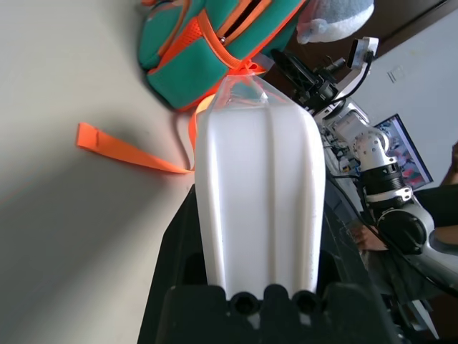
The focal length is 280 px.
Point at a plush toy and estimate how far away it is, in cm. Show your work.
Position in the image: (326, 21)
Edges: (298, 22), (366, 22)
Apparent size = 366 - 298 = 68 px
True size ≈ 8.3 cm
Distance = focal length * true size / apparent size = 280 * 8.3 / 68 = 34.2 cm
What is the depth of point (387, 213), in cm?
52.6
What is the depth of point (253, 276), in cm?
6.9
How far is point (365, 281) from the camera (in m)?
0.067
